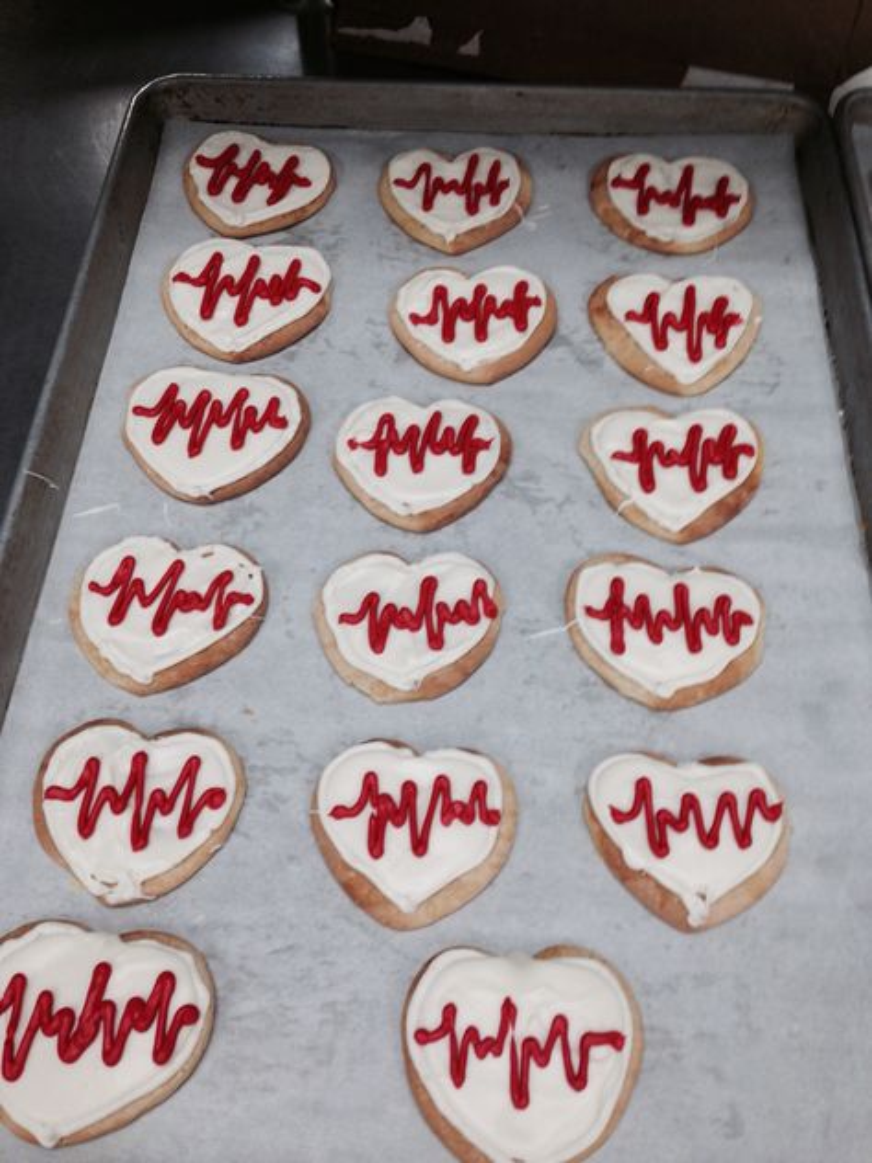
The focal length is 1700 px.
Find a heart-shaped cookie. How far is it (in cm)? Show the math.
Position in the image: (135, 806)
Edges: (34, 821), (243, 790)
Apparent span = sqrt((243 - 34)^2 + (821 - 790)^2) = 211 px
True span ≈ 8.1 cm
Distance = focal length * true span / apparent span = 1700 * 8.1 / 211 = 65.3 cm
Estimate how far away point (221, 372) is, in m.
0.753
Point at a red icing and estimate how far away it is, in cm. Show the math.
Position in the image: (517, 1049)
Edges: (414, 1038), (619, 1051)
Apparent span = sqrt((619 - 414)^2 + (1051 - 1038)^2) = 205 px
True span ≈ 7.3 cm
Distance = focal length * true span / apparent span = 1700 * 7.3 / 205 = 60.5 cm
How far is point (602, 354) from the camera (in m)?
0.760
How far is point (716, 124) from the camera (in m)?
0.814
